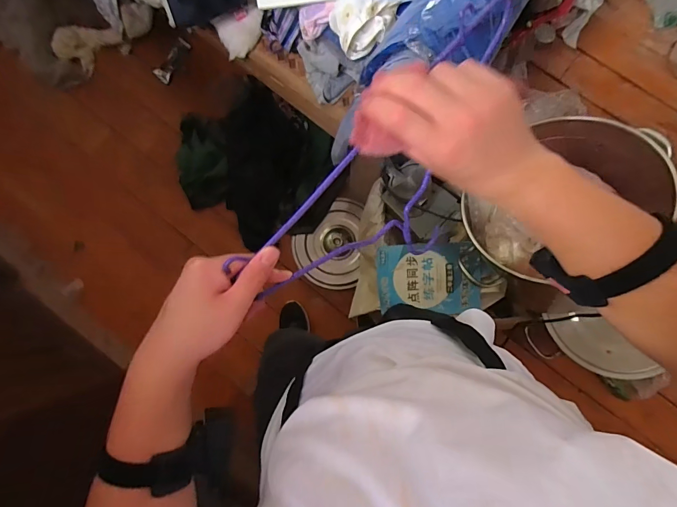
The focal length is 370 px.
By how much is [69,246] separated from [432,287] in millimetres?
1461

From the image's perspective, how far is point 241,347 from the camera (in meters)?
1.337

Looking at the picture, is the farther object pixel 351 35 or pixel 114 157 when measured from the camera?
pixel 114 157

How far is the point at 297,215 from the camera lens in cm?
35.9

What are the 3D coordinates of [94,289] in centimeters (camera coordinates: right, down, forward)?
(-106.2, 15.7, 163.4)

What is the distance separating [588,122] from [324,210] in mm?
923

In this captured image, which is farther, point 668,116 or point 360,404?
point 668,116

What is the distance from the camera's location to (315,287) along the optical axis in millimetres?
1437

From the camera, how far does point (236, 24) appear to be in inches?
42.15

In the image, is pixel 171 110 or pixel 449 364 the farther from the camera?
pixel 171 110

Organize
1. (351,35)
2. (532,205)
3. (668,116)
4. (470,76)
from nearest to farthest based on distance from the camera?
(470,76)
(532,205)
(351,35)
(668,116)

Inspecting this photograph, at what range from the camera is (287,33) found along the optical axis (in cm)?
106.5

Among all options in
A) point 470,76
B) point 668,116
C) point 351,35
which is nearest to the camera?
point 470,76

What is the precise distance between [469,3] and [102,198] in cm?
159.0

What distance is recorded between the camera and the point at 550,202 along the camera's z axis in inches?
12.91

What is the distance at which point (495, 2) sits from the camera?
2.246 ft

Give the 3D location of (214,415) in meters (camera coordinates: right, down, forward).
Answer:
(-0.125, 0.163, 0.378)

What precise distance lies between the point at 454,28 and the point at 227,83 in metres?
1.044

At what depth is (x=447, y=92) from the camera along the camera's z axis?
30.1cm

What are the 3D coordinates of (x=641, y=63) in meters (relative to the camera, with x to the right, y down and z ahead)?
(1.207, -0.758, 1.491)

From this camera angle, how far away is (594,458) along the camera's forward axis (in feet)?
0.701

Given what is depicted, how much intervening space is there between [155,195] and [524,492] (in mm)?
1538

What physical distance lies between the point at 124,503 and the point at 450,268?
92.3cm
